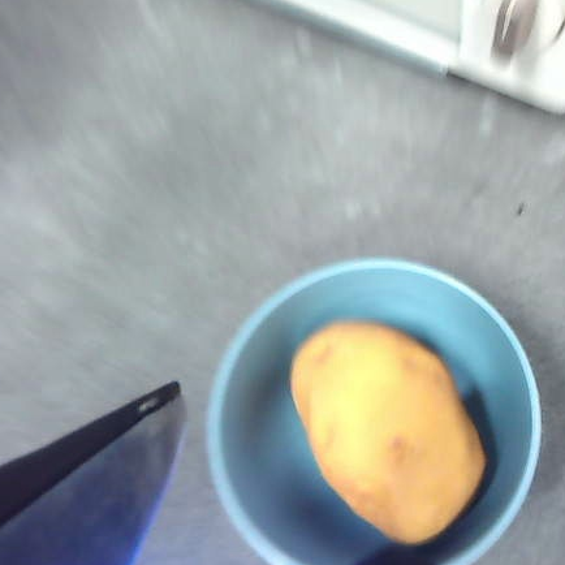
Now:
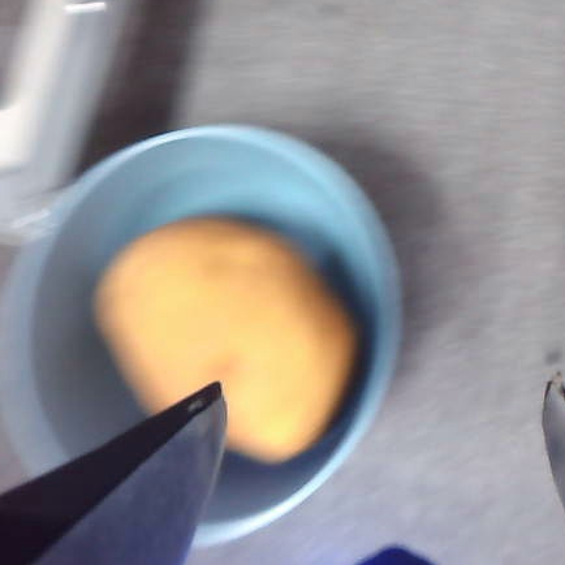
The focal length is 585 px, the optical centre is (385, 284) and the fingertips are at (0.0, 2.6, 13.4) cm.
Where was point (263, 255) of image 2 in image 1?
[434, 366]
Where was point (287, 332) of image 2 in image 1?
[450, 431]
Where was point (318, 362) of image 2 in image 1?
[466, 466]
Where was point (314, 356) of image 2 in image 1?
[464, 459]
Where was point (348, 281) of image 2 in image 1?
[483, 415]
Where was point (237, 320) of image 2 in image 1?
[409, 409]
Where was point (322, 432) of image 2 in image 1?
[443, 530]
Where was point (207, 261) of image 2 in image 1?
[394, 355]
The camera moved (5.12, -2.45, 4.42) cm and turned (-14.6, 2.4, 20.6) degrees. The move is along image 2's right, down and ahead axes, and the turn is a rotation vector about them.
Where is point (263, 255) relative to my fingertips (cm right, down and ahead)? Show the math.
Match in image 1: (434, 366)
Lens distortion: small
Without the rotation = (434, 366) rotated by (14.6, -2.4, -20.6) degrees = (409, 201)
Disparity in x = 409 - 263 = 146 px
Pixels from centre = 409 - 385 = 24 px
Depth = (focal length × move right - pixels from centre × move ahead) / disparity = (585 × 5.12 - 24 × 4.42) / 146 = (2995.2 - 106.08) / 146 = 2889.12 / 146 = 19.8 cm
Right of the camera = (x - centre x) × depth / focal length = (263 - 385) × 19.8 / 585 = -4.1 cm
Down from the camera = (y - centre y) × depth / focal length = (255 - 284) × 19.8 / 585 = -1.0 cm
Offset = (right, down, depth) - fingertips = (-4.1, -1.0, 19.8) - (0.0, 2.6, 13.4) = (-4.1, -3.6, 6.4) cm
Between the fingers? no
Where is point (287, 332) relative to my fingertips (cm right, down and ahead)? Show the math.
Match in image 1: (450, 431)
Lens distortion: small
Without the rotation = (450, 431) rotated by (14.6, -2.4, -20.6) degrees = (444, 255)
Disparity in x = 444 - 287 = 157 px
Pixels from centre = 444 - 385 = 59 px
Depth = (focal length × move right - pixels from centre × move ahead) / disparity = (585 × 5.12 - 59 × 4.42) / 157 = (2995.2 - 260.78) / 157 = 2734.42 / 157 = 17.4 cm
Right of the camera = (x - centre x) × depth / focal length = (287 - 385) × 17.4 / 585 = -2.9 cm
Down from the camera = (y - centre y) × depth / focal length = (332 - 284) × 17.4 / 585 = 1.4 cm
Offset = (right, down, depth) - fingertips = (-2.9, 1.4, 17.4) - (0.0, 2.6, 13.4) = (-2.9, -1.2, 4.0) cm
Between the fingers? no
